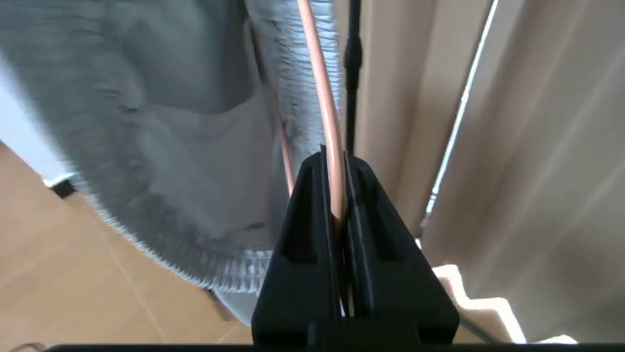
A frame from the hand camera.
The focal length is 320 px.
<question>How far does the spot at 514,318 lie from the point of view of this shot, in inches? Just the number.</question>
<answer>37.9</answer>
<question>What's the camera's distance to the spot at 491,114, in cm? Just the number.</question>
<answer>60.9</answer>
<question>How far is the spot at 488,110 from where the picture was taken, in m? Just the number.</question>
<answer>0.613</answer>
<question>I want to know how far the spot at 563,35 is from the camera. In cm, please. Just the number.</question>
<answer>47.0</answer>
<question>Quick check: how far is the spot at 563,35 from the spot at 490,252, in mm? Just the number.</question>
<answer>623</answer>
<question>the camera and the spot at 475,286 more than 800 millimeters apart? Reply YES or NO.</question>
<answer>YES</answer>
